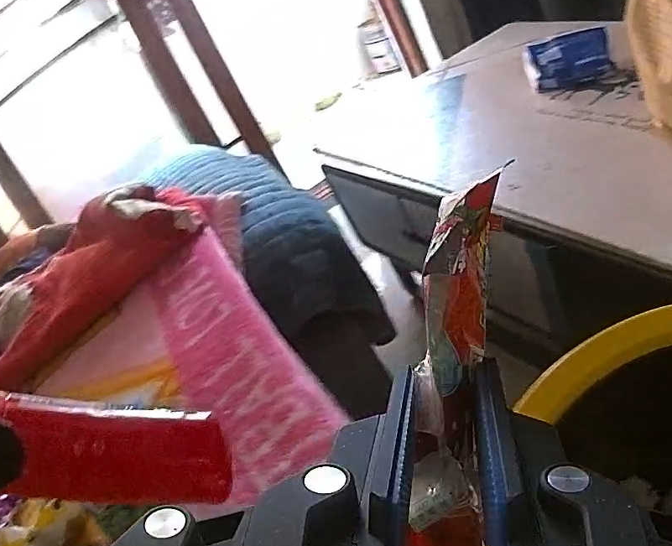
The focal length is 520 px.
Pixel <374, 494> appears at a camera distance of 7.9 centimeters.
The distance of pixel <374, 494> from pixel <279, 6> is about 267.6 centimeters.
The distance from the camera to pixel <279, 6> is 235.9 centimeters.
Looking through the camera, pixel <385, 325> is about 91.5 centimeters away.
The range from the camera to pixel <351, 338> is 84.4 centimeters.
From the viewpoint of this photo, pixel <606, 111> is 68.2 centimeters away.
Measured from the camera, the farther of pixel <580, 25> and pixel <215, 465> is pixel <580, 25>.
